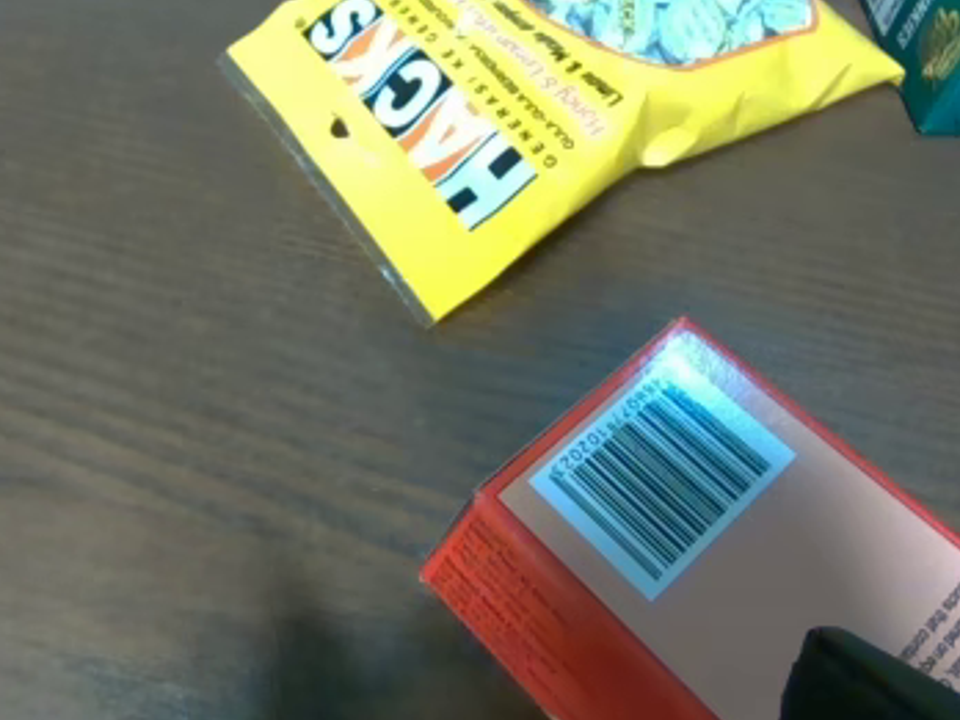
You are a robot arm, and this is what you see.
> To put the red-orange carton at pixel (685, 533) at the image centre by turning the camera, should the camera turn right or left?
Right.
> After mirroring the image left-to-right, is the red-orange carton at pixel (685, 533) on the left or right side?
Left.
